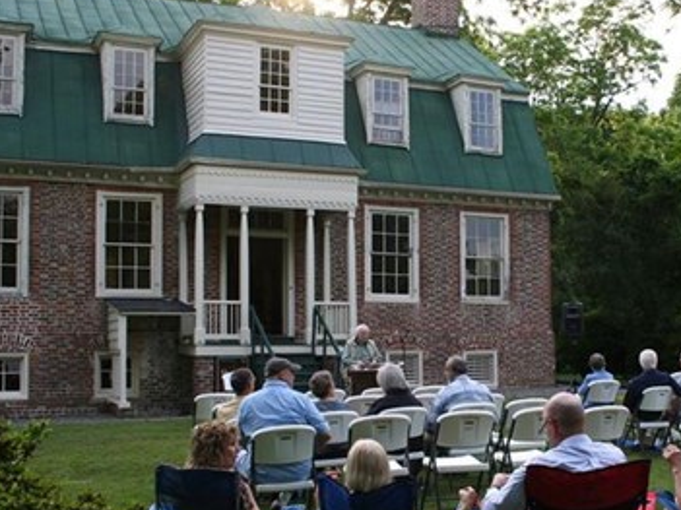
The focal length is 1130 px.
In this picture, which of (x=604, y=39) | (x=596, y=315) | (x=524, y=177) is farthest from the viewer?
(x=604, y=39)

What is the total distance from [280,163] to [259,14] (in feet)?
15.3

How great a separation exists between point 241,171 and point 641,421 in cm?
942

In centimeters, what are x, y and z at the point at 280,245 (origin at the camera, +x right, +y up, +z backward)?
(-111, 18, -2131)

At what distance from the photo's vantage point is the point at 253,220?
20.8 meters

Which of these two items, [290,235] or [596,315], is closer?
[290,235]

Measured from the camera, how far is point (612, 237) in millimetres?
26126

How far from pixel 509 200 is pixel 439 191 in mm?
1701

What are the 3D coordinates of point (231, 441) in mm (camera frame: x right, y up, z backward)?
(-530, -916, -5670)

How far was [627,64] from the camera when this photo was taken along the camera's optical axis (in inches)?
1378

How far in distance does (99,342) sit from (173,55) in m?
5.34

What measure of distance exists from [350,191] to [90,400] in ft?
18.3

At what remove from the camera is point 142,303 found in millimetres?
19061

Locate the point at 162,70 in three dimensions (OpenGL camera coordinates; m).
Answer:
(-3.17, 3.30, -20.55)

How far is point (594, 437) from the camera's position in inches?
367

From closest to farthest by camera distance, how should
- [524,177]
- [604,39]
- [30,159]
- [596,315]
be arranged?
[30,159]
[524,177]
[596,315]
[604,39]

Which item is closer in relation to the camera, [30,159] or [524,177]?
[30,159]

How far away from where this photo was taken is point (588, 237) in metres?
26.7

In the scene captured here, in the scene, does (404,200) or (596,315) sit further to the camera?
(596,315)

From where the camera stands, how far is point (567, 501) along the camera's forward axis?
5.14m

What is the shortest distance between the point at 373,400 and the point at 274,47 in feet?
36.9

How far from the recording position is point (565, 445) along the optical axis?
5422 mm

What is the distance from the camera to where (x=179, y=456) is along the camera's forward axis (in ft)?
39.6
